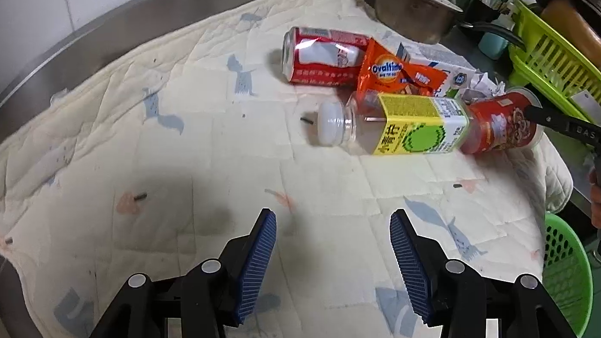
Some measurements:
<question>Scanning this image right to left, as in Arabic, would you reach the metal pot at 420,15 after or before the centre?</question>
<answer>Before.</answer>
<question>Does a leftward nudge carry the metal pot at 420,15 toward the centre or away from the centre of the image?</question>
<answer>Toward the centre.</answer>
